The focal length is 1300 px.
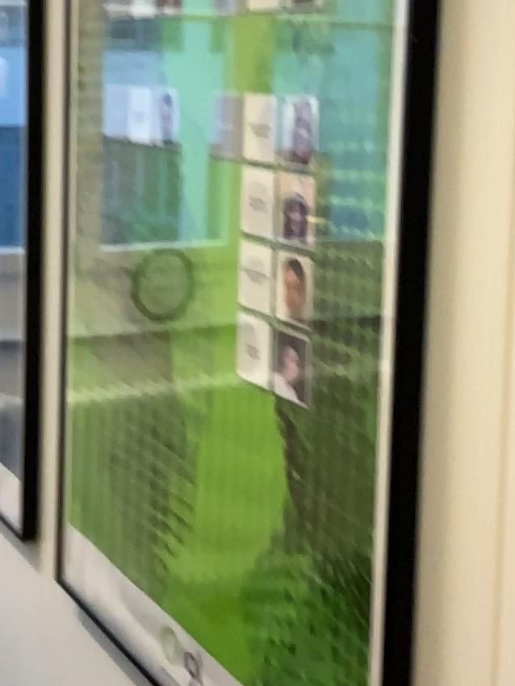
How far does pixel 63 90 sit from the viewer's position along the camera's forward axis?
1.87m

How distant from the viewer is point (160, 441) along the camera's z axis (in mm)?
1717

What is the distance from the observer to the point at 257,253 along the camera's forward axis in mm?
1427

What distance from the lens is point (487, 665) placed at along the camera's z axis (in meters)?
1.19

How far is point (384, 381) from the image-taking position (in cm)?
124

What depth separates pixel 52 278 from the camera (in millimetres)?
1961

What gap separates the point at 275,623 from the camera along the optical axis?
1.47 m

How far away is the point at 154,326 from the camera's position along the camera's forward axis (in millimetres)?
1709

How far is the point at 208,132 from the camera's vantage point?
1.52 m
